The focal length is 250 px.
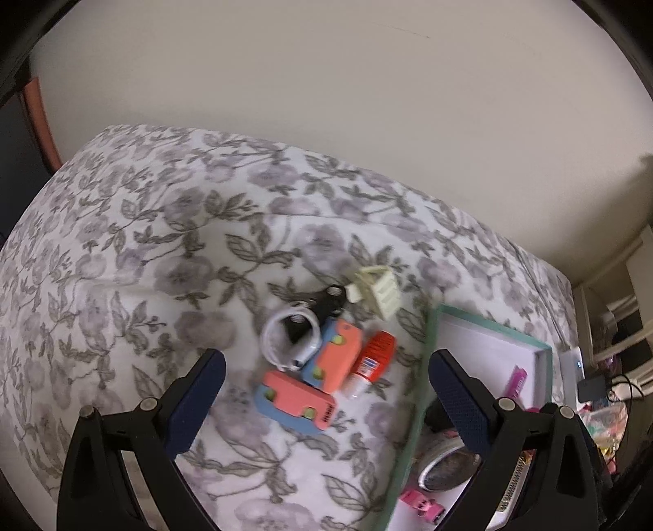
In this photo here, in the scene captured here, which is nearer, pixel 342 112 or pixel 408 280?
pixel 408 280

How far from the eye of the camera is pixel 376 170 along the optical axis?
0.397m

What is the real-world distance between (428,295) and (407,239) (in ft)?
0.270

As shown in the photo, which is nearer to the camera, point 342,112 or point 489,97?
point 489,97

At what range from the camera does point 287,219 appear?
0.997 ft

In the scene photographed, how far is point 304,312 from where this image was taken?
20.8cm

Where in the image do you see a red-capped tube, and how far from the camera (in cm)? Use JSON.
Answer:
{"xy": [369, 364], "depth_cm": 22.4}

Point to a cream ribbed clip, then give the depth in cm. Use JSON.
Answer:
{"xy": [378, 288], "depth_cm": 22.9}

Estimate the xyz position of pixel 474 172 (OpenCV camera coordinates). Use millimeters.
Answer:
(251, -181, 339)

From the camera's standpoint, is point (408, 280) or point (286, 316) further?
point (408, 280)

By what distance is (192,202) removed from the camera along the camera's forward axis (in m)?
0.303

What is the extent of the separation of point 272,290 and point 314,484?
20.5 cm

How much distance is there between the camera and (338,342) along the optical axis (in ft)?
0.756

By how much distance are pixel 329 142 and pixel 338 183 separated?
0.306 feet

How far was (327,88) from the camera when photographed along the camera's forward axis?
305mm

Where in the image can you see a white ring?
(290, 339)

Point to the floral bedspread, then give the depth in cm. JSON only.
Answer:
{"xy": [134, 262], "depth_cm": 24.8}

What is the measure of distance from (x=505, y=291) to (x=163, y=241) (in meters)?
0.496

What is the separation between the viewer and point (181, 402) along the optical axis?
2.67 inches

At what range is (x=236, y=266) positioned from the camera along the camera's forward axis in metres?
0.270

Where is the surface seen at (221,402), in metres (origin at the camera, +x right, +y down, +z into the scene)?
(-0.098, 0.114, 0.201)
